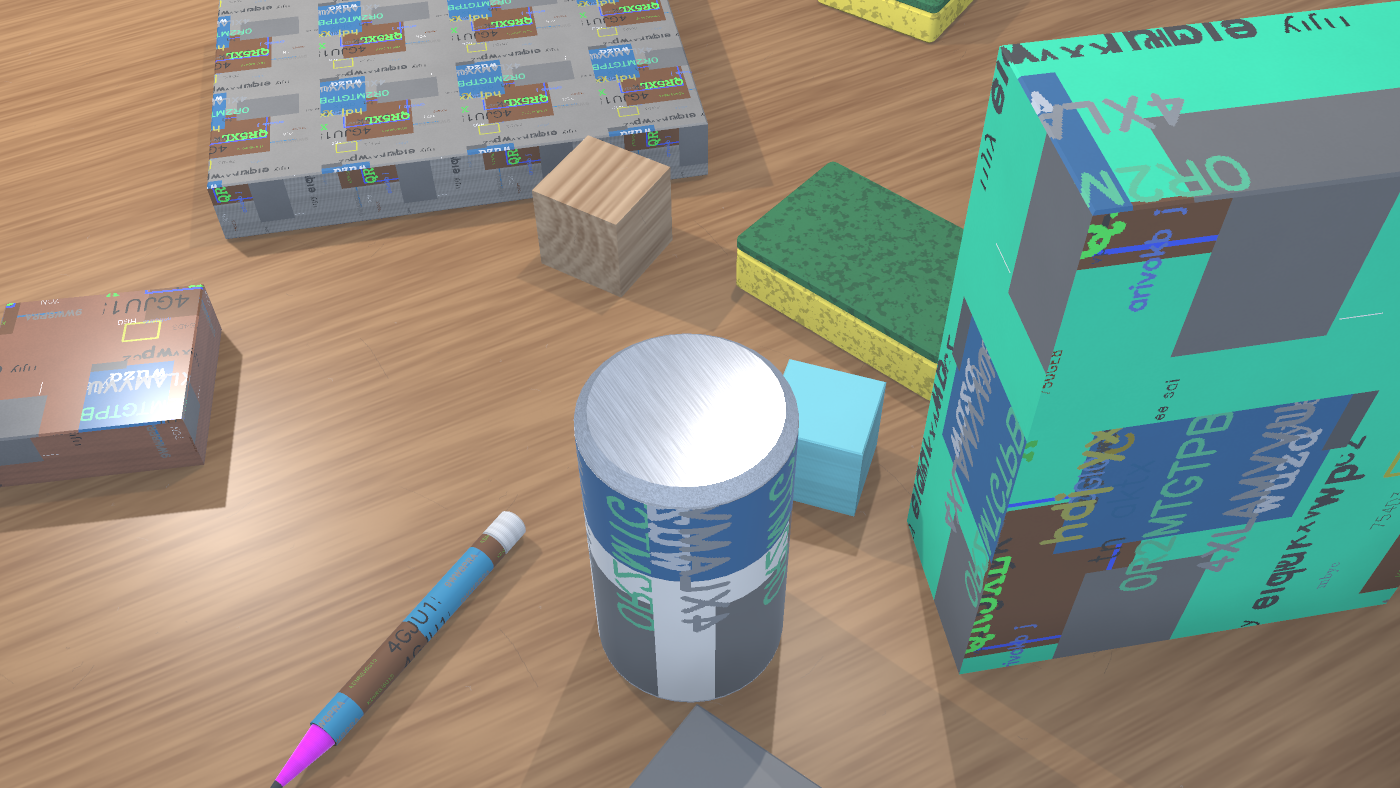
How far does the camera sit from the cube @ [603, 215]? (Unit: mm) ~559 mm
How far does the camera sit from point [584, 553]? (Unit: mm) ~500 mm
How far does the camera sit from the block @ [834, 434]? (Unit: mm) ~486 mm
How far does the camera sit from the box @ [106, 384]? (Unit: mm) ~518 mm
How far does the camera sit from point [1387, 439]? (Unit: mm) ~398 mm
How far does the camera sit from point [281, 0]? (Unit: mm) ~683 mm
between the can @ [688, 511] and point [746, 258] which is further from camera point [746, 258]
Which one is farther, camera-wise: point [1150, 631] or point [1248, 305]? point [1150, 631]
